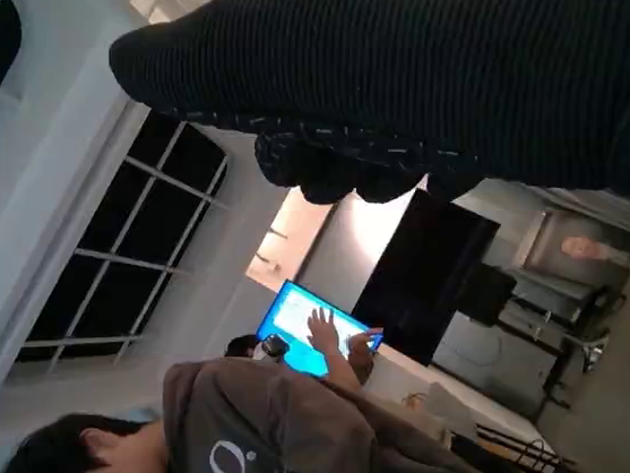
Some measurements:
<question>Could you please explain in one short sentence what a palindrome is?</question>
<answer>A palindrome is a word or phrase that reads the same forwards and backwards, such as "level".</answer>
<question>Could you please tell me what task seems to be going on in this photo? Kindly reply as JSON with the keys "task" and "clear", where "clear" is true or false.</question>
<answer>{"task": "no manipulation task is evident; a person is holding up their hands in front of a lit screen", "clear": false}</answer>
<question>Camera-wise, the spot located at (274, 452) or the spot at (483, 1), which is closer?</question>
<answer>the spot at (483, 1)</answer>
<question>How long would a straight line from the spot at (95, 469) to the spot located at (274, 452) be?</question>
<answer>roughly 258 mm</answer>
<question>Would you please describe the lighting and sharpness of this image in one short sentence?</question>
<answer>The image is rather dim and slightly soft, with a bright patch of light on the wall.</answer>
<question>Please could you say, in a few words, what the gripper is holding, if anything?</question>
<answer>Nothing that can be seen.</answer>
